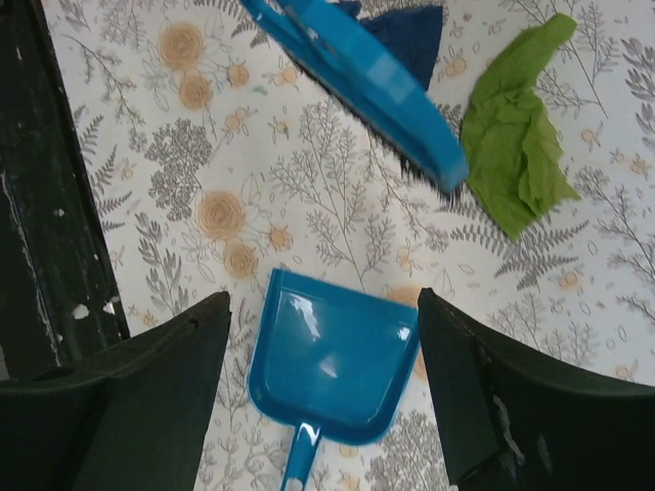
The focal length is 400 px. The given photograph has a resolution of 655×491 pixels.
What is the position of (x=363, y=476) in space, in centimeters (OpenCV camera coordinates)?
(2.9, 18.3, 32.3)

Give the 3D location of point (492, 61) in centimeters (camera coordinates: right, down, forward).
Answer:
(12.5, -14.3, 30.3)

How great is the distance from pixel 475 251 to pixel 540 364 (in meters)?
0.24

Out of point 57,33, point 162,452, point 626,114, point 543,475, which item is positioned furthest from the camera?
point 57,33

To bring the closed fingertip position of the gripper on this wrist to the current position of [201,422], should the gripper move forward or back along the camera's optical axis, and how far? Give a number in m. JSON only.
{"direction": "back", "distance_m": 0.032}

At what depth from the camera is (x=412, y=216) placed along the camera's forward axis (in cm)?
31.3

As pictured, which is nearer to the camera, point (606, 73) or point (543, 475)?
point (543, 475)

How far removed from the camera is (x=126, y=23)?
34.2 cm

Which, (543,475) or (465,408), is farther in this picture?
(465,408)

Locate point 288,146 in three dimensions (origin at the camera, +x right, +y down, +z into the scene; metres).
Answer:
(-0.032, -0.083, 0.326)

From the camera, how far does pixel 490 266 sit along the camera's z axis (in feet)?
1.00

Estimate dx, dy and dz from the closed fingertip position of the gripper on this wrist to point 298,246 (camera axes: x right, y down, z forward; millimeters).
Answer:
(-22, -22, 177)

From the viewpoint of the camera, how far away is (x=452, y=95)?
30.7 cm

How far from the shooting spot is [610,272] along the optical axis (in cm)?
29.5

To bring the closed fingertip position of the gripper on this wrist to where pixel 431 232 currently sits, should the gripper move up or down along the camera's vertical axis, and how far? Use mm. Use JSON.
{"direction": "up", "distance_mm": 32}

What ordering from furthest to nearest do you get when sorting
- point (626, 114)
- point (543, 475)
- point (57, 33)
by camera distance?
point (57, 33), point (626, 114), point (543, 475)

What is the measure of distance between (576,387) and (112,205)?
36.8 centimetres

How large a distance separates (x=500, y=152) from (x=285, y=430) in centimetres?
27.7

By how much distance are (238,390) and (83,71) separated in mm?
308

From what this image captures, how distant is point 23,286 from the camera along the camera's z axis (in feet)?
1.18

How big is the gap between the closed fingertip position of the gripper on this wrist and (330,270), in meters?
0.17

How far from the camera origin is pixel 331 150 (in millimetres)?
321

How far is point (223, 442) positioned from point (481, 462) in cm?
30.1

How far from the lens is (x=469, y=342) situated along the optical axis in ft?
0.32

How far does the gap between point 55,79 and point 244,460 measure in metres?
0.37

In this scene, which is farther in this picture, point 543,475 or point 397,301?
point 397,301

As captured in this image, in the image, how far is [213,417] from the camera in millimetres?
339
